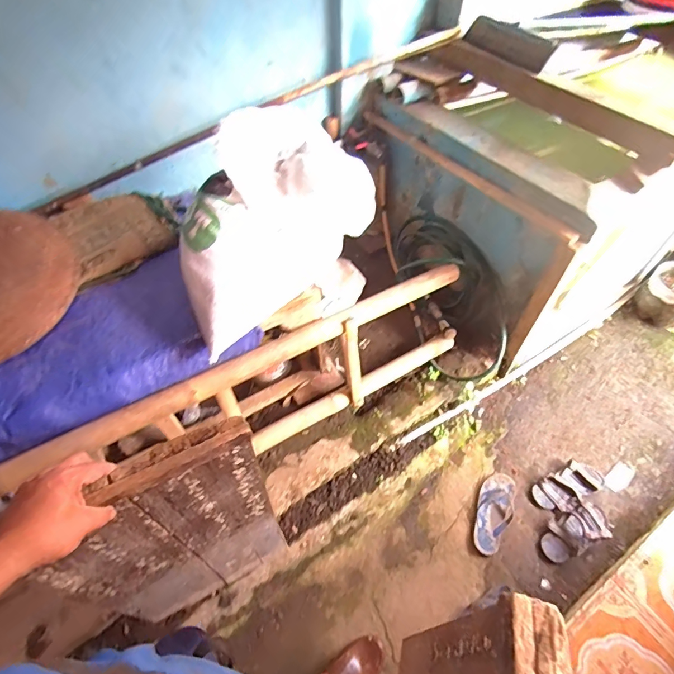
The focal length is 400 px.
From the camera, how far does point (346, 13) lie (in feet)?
4.42

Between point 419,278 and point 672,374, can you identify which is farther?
point 672,374

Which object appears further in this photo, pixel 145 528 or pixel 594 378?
pixel 594 378

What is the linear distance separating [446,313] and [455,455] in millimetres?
598

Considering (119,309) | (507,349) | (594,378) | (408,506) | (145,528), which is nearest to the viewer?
(145,528)

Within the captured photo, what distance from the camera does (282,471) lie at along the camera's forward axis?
4.360 feet

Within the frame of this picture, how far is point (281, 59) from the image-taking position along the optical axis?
4.761 ft

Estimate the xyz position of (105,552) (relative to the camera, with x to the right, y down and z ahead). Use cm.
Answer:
(-34.7, 32.3, 60.2)

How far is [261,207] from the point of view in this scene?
103.3cm

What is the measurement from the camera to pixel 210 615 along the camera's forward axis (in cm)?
114.7

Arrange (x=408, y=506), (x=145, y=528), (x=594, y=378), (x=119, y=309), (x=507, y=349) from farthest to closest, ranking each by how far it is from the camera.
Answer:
(x=594, y=378) → (x=507, y=349) → (x=408, y=506) → (x=119, y=309) → (x=145, y=528)

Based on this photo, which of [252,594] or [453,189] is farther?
[453,189]

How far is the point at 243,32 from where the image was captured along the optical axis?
1344 mm

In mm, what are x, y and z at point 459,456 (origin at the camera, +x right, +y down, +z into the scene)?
(462, 451, 1518)

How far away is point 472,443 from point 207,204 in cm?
124.9

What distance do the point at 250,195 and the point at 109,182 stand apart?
2.093ft

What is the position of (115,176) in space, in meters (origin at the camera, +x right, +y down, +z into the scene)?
(-0.727, -0.529, 1.321)

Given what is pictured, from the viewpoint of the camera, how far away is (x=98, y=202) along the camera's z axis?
54.05 inches

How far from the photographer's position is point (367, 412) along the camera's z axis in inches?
57.75

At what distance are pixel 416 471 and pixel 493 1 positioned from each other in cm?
174.5

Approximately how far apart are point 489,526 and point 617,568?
394mm

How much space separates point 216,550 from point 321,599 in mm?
540

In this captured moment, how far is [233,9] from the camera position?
4.203ft
